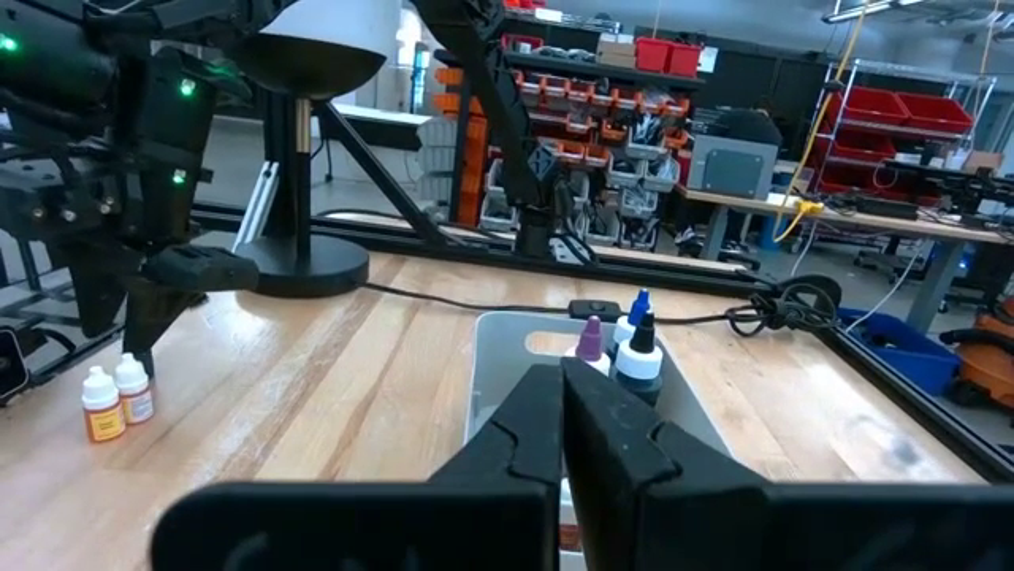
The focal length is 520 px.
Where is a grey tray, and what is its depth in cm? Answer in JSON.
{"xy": [504, 327], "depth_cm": 39.0}
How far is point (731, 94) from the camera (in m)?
3.580
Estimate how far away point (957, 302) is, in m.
3.138
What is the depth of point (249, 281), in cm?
35.2
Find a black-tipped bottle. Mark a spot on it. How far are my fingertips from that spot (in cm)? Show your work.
Where the fingertips would meet: at (560, 376), depth: about 10.9 cm
Black-tipped bottle: at (639, 356), depth: about 31.6 cm
Forward = object depth - fingertip depth = 31.6 - 10.9 = 20.7 cm
Right of the fingertips: about 6.8 cm
Down from the fingertips: about 2.3 cm
Total distance = sqrt(forward^2 + right^2 + down^2) = sqrt(20.7^2 + 6.8^2 + 2.3^2) = 21.9 cm
